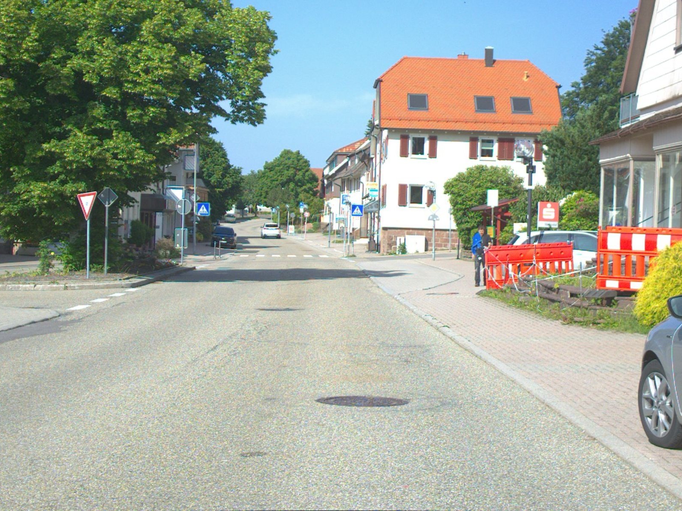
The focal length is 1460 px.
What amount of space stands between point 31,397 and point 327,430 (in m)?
3.42

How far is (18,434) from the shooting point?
1075 centimetres

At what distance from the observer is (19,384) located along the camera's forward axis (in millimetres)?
14259

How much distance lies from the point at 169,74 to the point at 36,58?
3.60 m

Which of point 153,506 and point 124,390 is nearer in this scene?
point 153,506

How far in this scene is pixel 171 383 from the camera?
566 inches

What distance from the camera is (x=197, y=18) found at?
40809 millimetres

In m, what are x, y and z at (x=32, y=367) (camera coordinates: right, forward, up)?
(-3.42, 16.16, -1.23)

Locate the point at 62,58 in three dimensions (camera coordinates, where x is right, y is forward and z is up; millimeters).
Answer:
(-7619, 39943, 5374)

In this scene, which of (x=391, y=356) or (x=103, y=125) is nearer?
(x=391, y=356)

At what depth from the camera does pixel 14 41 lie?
37957 millimetres

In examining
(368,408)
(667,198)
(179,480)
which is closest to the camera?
(179,480)

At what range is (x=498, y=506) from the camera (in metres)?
8.12

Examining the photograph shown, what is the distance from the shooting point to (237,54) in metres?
42.9

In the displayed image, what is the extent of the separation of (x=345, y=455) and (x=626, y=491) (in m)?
2.08

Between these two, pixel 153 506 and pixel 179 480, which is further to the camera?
pixel 179 480

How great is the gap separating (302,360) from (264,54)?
86.4 ft

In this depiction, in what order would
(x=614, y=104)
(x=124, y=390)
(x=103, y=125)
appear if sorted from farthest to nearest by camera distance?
(x=614, y=104), (x=103, y=125), (x=124, y=390)

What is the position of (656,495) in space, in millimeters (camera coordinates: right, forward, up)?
(1814, 8431, -1371)

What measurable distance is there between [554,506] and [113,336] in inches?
525

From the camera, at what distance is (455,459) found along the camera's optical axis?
32.1 ft

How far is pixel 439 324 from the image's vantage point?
2408 cm

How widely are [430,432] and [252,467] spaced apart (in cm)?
215
